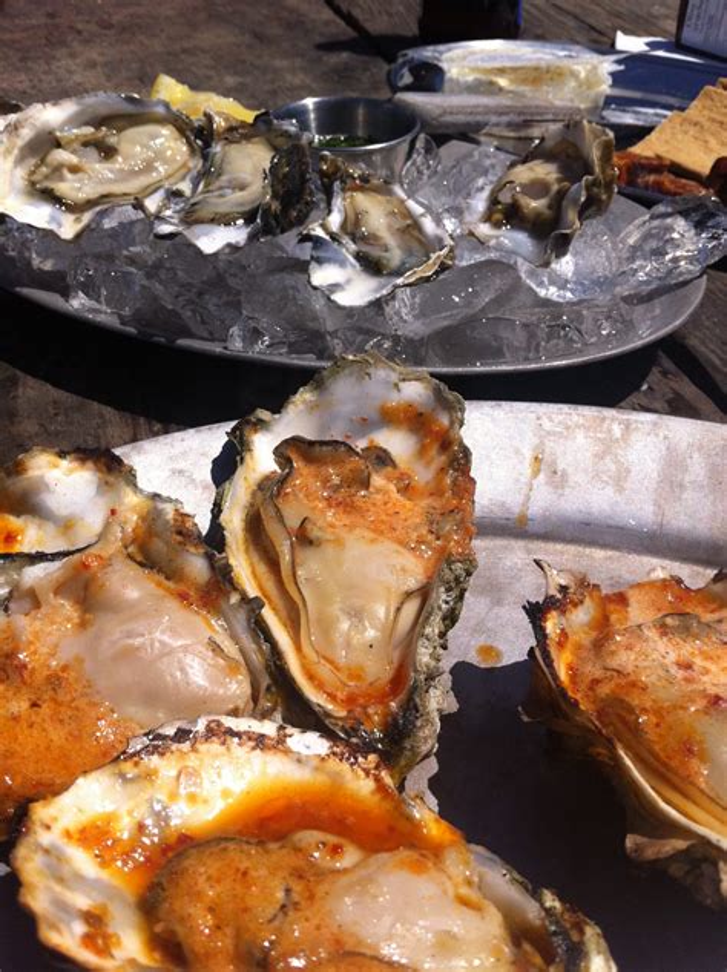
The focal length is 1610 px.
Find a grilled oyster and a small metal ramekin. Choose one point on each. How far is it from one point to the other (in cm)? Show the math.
Grilled oyster: pixel (358, 543), depth: about 45.8 cm
Small metal ramekin: pixel (359, 123), depth: about 68.8 cm
Gap across the image: about 17.2 cm
Depth gap = 68.8 - 45.8 = 23.0 cm
Total distance = sqrt(gap across the image^2 + depth gap^2) = sqrt(17.2^2 + 23.0^2) = 28.7 cm
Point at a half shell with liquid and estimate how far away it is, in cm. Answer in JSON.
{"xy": [244, 184], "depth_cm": 59.8}
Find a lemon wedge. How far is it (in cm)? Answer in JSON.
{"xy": [197, 100], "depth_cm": 69.3}
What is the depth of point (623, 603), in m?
0.447
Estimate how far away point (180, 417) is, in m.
0.554
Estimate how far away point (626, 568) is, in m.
0.483
